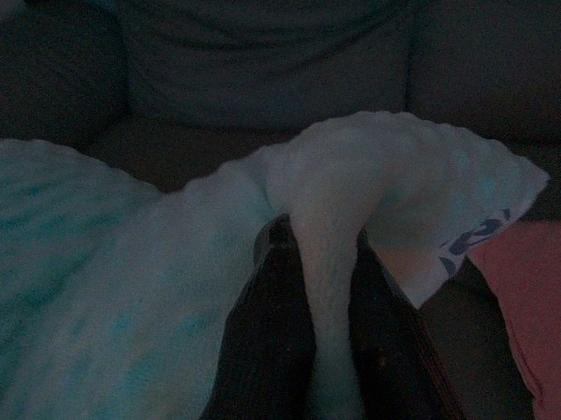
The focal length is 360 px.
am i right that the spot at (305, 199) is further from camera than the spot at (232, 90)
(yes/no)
No
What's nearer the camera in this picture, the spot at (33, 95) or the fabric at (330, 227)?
The fabric at (330, 227) is nearer.
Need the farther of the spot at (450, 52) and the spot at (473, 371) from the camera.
The spot at (450, 52) is further.
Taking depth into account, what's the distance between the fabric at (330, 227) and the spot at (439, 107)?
My estimate is 54.9cm.
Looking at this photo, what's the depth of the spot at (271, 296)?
Its depth is about 6.3cm.
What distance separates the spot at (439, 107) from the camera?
That's 53.9cm.
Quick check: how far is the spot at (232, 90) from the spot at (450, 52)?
33.2cm or so.
